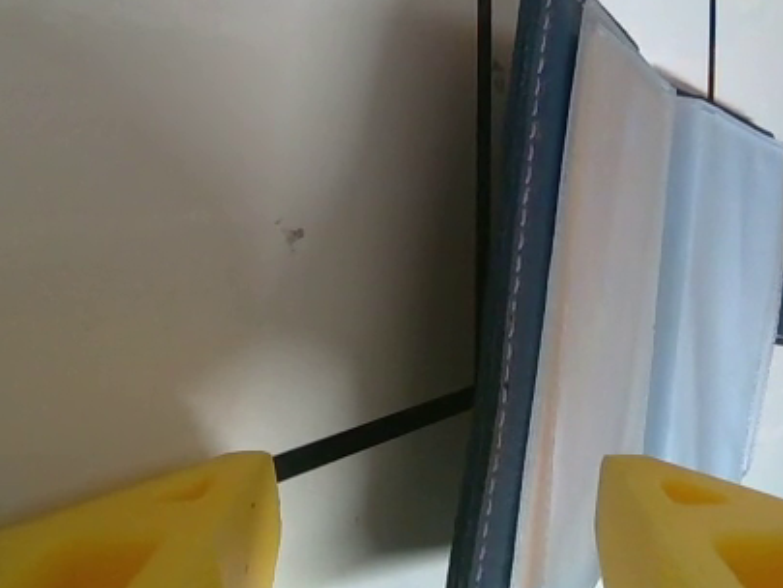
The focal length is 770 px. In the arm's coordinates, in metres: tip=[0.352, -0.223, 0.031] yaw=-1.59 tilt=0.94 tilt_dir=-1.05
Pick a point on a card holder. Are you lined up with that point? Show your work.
Card holder: pixel (642, 323)
Spot straight below the gripper: (317, 449)
Error right in the picture: about 0.069 m
Error up in the picture: about 0.011 m
Picture right, in the arm's axes = (cos(yaw), sin(yaw)) = (cos(-1.59), sin(-1.59)) = (-0.019, -1.000)
Picture up, in the arm's axes = (-sin(yaw), cos(yaw)) = (1.000, -0.019)
Move = error right * picture right + error up * picture up = 0.069 * (-0.019, -1.000) + 0.011 * (1.000, -0.019) = (0.010, -0.069) m
Target = tip + move = (0.352, -0.223) + (0.010, -0.069) = (0.362, -0.292) m
Distance to move = sqrt(0.010^2 + (-0.069)^2) = 0.070 m
Lined up (within 0.02 m)? 0.070 >= 0.02, so no
